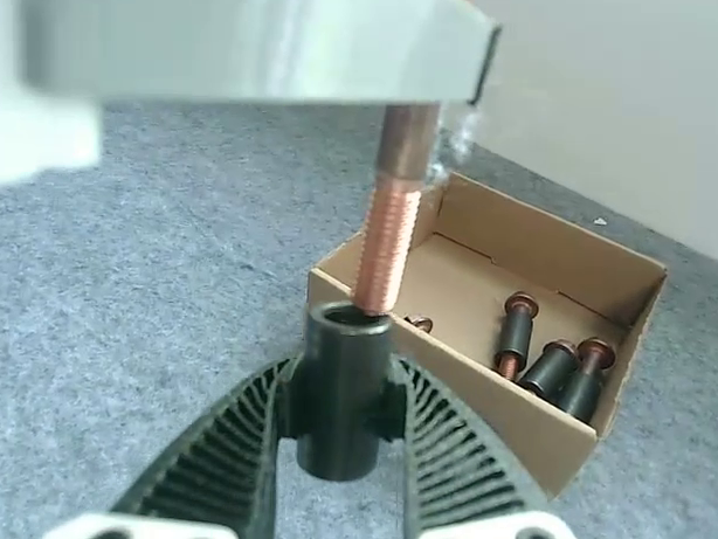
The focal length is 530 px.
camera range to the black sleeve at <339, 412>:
108 mm
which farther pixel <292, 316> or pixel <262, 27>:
pixel <292, 316>
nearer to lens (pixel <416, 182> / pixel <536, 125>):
pixel <416, 182>
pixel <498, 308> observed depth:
340 mm
